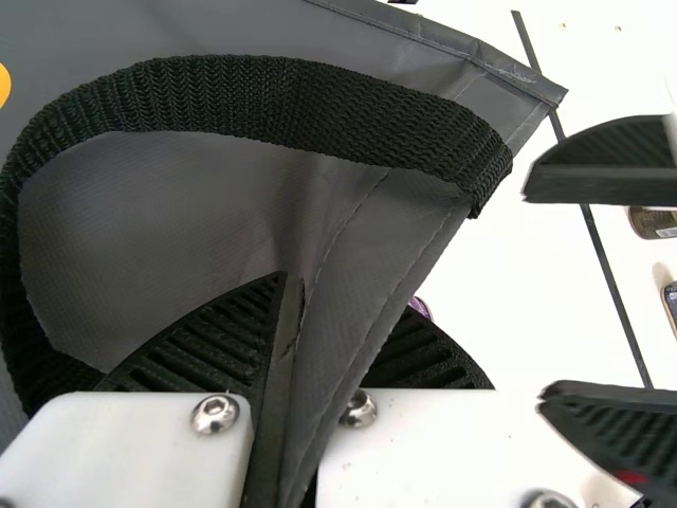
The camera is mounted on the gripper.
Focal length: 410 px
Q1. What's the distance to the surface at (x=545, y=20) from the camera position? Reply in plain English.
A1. The distance from the camera to the surface at (x=545, y=20) is 55.5 cm.

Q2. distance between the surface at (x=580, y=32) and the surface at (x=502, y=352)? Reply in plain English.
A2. distance from the surface at (x=580, y=32) to the surface at (x=502, y=352) is roughly 48.3 cm

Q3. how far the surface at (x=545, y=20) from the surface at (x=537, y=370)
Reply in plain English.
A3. Taking depth into account, the surface at (x=545, y=20) and the surface at (x=537, y=370) are 46.1 cm apart.

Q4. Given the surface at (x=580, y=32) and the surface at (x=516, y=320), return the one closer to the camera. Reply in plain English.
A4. Between the surface at (x=580, y=32) and the surface at (x=516, y=320), the one that comes first in depth is the surface at (x=516, y=320).

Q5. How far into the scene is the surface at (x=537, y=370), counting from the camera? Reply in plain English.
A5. The camera's distance to the surface at (x=537, y=370) comes out to 43.1 cm.

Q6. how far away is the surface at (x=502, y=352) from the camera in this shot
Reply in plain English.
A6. The depth of the surface at (x=502, y=352) is 41.7 cm.

